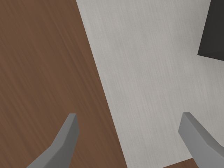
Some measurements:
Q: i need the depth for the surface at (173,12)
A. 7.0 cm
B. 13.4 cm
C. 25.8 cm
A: B
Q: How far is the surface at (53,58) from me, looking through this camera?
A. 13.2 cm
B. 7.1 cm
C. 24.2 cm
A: A
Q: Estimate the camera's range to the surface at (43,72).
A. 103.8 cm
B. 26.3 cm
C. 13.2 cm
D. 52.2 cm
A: C
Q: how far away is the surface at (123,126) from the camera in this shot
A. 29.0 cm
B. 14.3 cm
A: B
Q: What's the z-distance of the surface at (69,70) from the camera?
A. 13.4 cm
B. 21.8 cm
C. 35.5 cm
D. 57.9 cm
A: A
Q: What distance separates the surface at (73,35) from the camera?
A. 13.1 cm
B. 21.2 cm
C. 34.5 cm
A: A
